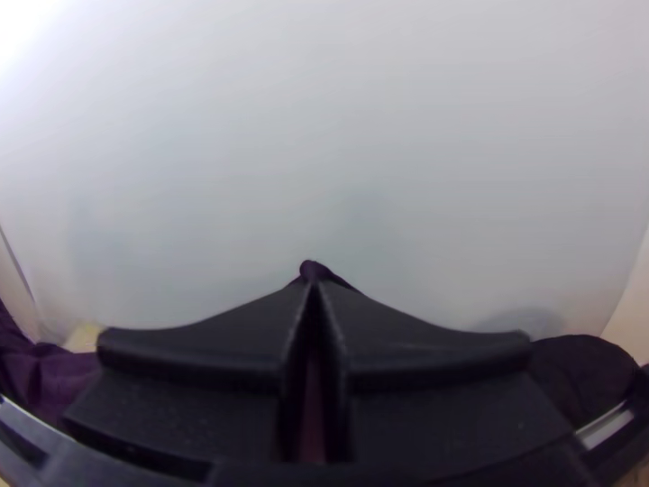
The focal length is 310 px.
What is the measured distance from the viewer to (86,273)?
1.986ft

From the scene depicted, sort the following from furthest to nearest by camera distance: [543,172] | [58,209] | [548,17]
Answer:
[58,209] → [543,172] → [548,17]

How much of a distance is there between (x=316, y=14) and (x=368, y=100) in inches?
5.42

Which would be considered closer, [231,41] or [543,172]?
[231,41]

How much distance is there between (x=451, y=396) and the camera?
0.127 feet

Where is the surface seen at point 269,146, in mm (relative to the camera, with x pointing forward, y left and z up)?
(423, 79, 138)

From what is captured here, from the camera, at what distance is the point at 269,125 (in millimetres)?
407

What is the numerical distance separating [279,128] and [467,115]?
0.880 ft

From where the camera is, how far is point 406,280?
1.711ft

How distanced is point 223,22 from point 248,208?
28.8 centimetres

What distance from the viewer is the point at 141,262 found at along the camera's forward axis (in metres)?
0.560

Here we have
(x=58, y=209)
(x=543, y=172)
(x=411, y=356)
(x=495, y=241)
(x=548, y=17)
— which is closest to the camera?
(x=411, y=356)

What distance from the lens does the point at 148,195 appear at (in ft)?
1.570

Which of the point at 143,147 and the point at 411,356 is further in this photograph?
the point at 143,147

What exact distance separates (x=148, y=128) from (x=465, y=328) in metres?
0.692

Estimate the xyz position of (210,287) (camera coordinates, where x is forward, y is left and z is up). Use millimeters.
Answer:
(570, 220, -89)

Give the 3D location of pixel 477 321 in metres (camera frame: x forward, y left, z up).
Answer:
(0.562, -0.308, -0.165)

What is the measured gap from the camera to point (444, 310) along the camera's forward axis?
1.805ft

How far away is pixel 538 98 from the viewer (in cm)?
34.4

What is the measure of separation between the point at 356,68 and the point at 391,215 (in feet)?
0.729

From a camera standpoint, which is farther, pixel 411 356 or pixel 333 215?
pixel 333 215

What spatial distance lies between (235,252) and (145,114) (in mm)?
279

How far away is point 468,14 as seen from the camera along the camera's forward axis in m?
0.298
